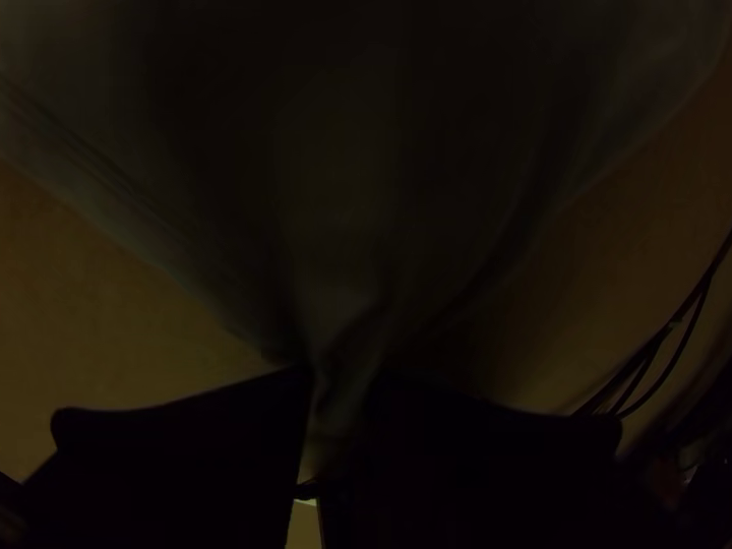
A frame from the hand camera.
Prompt: Which is further into the scene, the surface at 504,261 or the surface at 574,363? Answer in JSON.
Response: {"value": "surface at 574,363"}

Prompt: How far is the t-shirt at 349,235 from me, looking through this camera? I need it in millimeters. Answer in JSON.
Response: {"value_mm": 83}

Prompt: Report the depth value at the surface at 302,308. I need it in millimeters. Answer in JSON.
Response: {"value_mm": 91}

Prompt: What's the depth of the surface at 80,270 in this frame? I need it in millimeters. Answer in JSON.
Response: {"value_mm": 78}

